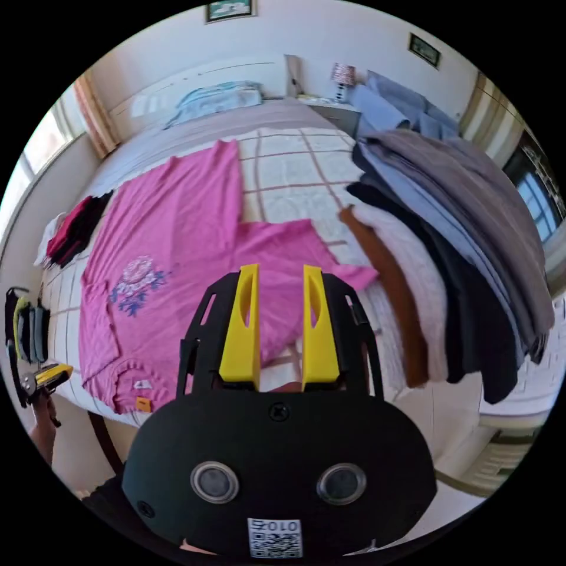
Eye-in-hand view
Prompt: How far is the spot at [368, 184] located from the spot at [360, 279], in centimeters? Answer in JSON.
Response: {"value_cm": 16.4}

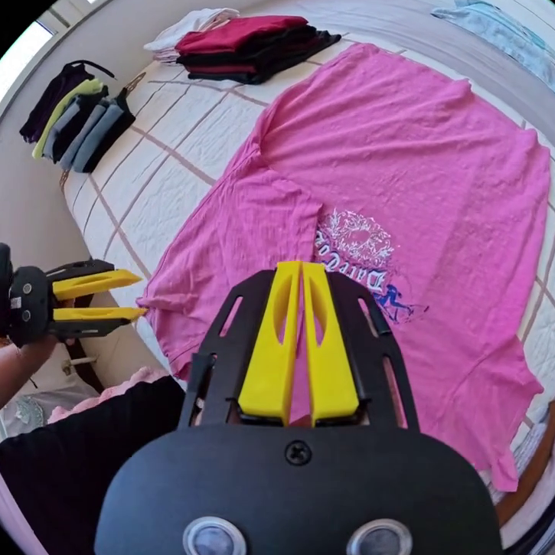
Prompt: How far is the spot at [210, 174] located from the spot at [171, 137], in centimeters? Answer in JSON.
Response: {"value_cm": 21.9}

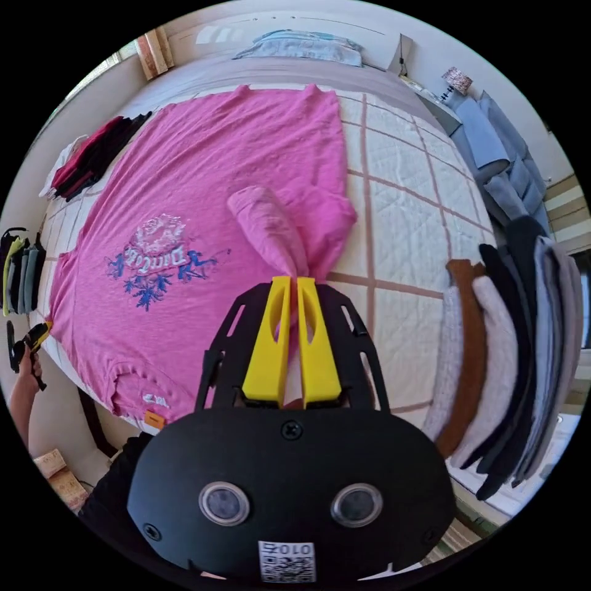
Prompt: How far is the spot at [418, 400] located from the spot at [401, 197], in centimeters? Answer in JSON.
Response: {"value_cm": 38.3}

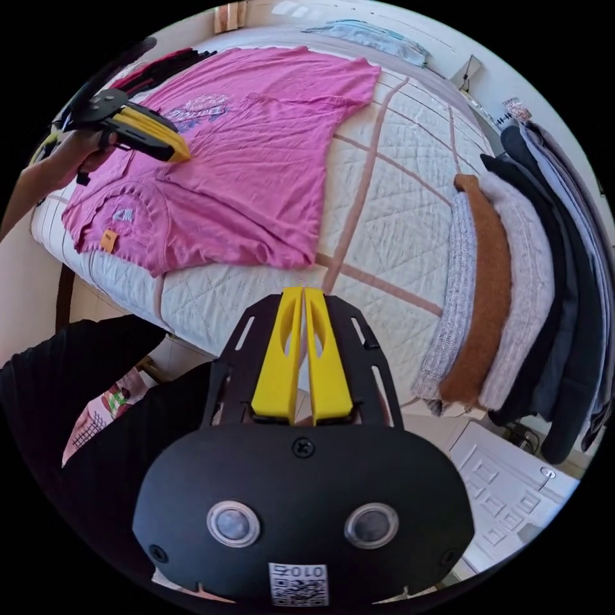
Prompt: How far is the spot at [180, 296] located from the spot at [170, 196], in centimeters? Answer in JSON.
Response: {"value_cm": 14.0}

